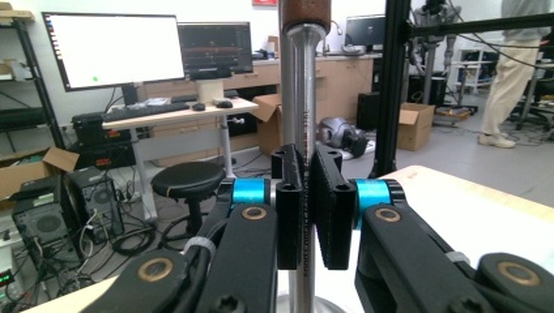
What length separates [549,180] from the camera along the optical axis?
2.100 meters

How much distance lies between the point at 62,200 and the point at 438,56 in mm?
4194

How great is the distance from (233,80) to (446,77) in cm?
282.5

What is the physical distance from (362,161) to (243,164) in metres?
1.061

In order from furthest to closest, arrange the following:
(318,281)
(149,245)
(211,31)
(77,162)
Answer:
(77,162) > (211,31) > (149,245) > (318,281)

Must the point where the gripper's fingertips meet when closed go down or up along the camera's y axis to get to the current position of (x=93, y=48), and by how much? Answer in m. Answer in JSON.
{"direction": "up", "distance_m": 0.545}

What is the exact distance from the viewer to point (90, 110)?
8.136 feet

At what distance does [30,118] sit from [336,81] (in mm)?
2934

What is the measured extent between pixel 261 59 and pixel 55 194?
7.402 feet

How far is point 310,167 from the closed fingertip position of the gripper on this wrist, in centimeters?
0.8

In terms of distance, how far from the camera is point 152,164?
232.4cm

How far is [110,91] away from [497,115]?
3690 mm

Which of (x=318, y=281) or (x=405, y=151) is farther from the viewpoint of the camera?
(x=405, y=151)

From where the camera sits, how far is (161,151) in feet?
6.408

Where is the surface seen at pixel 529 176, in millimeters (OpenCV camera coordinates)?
(1951, 155, 2173)

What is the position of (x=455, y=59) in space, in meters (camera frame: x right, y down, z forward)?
(2.458, -1.346, 3.884)

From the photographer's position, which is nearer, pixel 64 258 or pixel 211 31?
pixel 64 258

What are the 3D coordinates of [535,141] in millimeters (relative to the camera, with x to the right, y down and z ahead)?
(2707, -160, 2955)

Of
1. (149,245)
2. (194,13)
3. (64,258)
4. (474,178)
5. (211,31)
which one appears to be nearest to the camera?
(64,258)

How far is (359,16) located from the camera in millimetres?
3589

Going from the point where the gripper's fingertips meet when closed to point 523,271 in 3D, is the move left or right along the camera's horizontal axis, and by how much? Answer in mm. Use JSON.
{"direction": "right", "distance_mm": 37}

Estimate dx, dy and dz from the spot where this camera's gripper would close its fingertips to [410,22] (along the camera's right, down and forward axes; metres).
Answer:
(0.573, -0.592, 1.114)

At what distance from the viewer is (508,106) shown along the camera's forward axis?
2735 millimetres

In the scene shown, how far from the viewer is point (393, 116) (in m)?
1.400

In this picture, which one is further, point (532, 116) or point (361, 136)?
point (532, 116)

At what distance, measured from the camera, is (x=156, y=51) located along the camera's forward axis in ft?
5.091

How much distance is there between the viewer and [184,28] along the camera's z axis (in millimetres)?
1677
